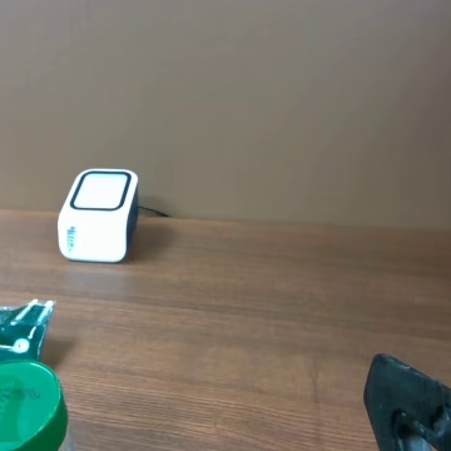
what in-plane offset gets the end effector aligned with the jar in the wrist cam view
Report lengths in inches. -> 2.4 left and 2.5 down
